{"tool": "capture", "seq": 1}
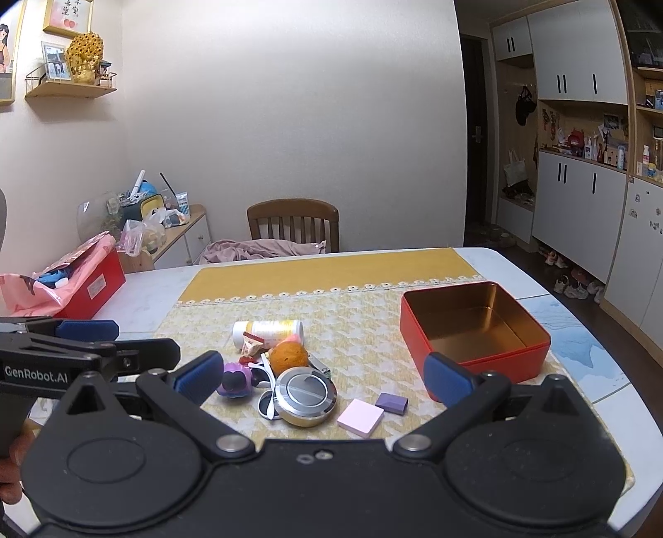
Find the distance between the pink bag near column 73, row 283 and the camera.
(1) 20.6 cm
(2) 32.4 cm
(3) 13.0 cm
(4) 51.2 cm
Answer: 4
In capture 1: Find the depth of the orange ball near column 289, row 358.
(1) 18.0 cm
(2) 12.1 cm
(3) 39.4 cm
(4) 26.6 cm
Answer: 3
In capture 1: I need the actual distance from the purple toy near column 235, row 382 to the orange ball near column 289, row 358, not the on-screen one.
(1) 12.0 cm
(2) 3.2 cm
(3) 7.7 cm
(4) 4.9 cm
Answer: 3
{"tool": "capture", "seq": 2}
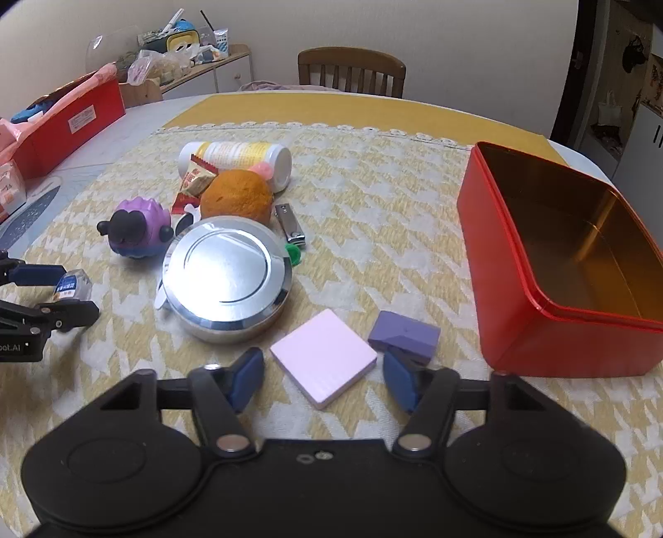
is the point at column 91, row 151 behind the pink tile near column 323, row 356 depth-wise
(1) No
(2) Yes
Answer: 2
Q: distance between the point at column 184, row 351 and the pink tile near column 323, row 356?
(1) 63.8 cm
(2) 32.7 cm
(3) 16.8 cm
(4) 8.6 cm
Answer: 4
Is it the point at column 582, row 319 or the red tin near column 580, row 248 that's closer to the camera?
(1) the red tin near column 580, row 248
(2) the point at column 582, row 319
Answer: 2
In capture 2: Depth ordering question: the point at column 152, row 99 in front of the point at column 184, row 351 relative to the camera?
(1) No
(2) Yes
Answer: 1
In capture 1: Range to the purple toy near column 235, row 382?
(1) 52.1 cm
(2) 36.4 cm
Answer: 2
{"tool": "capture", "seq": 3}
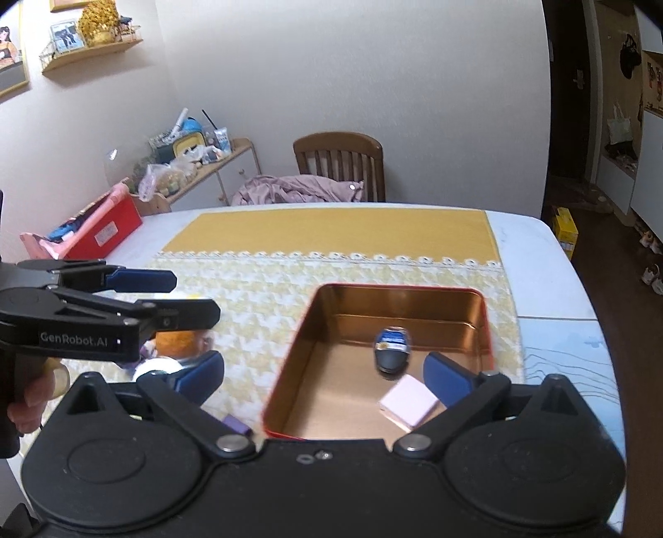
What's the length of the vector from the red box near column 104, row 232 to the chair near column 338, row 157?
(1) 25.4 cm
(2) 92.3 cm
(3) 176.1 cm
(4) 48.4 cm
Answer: 2
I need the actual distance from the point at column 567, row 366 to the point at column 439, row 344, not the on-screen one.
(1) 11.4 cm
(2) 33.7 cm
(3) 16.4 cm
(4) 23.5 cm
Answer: 3
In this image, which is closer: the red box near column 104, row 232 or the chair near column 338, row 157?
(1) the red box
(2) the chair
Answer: 1
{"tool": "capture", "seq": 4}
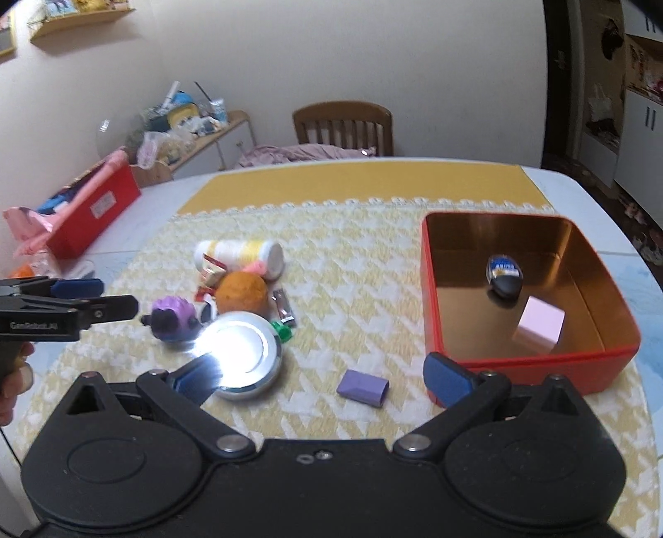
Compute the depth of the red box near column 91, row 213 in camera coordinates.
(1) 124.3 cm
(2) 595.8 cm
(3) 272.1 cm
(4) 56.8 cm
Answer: 4
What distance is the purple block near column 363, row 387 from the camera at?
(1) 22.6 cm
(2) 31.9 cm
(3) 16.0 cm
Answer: 1
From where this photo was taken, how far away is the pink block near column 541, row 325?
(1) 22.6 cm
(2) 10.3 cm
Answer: 1
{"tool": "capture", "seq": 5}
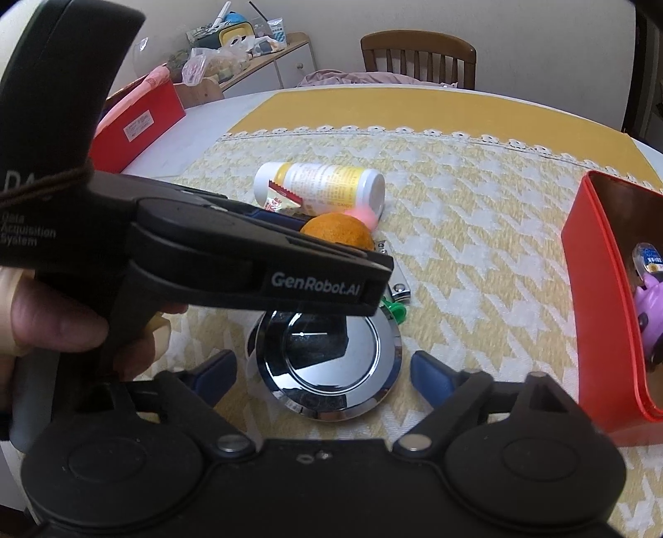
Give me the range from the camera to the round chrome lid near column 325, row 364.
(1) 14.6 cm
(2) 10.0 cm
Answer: 1
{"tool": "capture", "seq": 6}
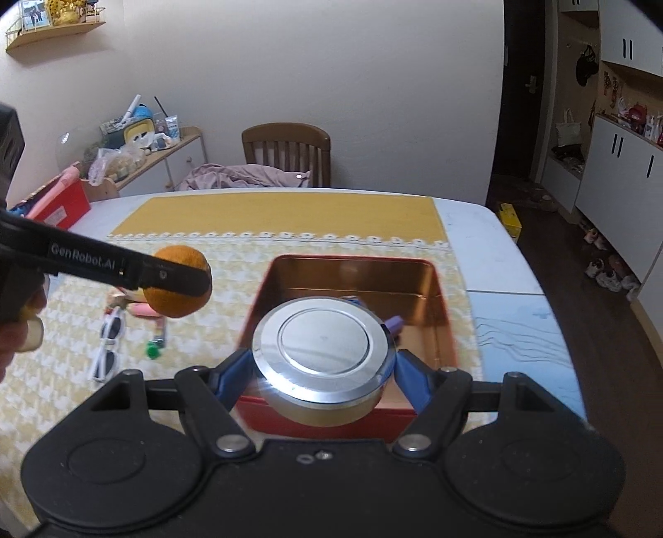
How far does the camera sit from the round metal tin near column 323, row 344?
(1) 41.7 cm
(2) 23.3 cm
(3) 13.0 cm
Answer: 3
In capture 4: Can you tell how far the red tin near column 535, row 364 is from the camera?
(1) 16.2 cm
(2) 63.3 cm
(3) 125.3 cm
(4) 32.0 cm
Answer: 1
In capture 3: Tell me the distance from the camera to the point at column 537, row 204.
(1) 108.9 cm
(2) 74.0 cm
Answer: 1
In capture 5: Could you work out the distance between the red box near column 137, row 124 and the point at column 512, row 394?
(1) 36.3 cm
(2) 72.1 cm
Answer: 2
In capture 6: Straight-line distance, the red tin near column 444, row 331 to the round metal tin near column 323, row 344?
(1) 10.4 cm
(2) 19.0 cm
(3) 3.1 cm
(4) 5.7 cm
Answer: 2
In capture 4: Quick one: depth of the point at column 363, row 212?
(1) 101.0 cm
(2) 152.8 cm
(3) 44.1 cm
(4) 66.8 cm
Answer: 3
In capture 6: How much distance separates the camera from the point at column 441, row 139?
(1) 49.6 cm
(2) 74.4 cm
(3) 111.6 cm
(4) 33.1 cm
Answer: 3
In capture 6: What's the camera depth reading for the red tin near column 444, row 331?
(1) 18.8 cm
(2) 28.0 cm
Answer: 2
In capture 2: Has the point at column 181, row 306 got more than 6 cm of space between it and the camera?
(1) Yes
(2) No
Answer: 1
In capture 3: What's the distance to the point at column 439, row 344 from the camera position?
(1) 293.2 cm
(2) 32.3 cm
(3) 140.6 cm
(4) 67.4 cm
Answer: 2
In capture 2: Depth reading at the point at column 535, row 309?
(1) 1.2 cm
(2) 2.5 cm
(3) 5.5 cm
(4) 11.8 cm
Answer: 4
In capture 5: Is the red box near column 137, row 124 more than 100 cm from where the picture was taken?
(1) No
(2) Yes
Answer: 1
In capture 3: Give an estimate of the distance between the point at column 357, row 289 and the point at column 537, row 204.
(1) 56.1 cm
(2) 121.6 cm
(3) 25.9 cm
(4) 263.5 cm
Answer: 2
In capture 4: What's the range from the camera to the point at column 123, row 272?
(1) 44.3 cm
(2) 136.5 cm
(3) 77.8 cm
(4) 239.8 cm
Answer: 1
